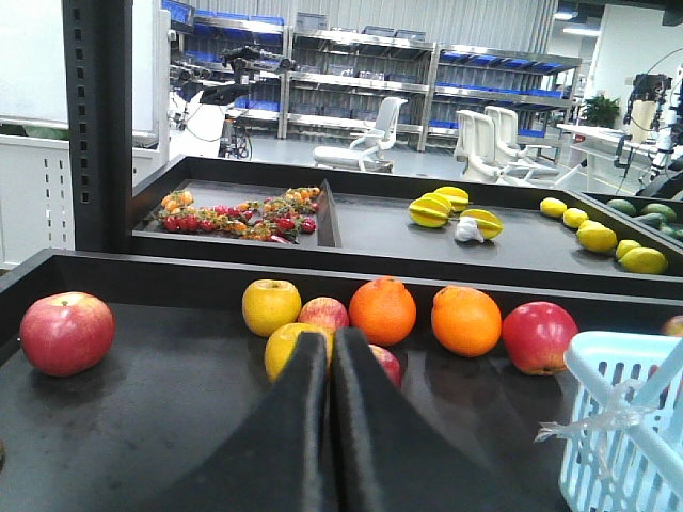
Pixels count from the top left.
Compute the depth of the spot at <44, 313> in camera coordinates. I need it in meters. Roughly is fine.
0.56 m
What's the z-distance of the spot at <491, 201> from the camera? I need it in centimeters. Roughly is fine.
156 cm
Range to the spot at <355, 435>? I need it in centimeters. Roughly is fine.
8 cm
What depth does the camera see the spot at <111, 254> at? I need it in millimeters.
759 mm
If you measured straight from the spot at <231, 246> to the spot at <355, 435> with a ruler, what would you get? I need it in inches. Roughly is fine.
31 in
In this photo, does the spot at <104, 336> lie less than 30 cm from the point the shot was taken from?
No
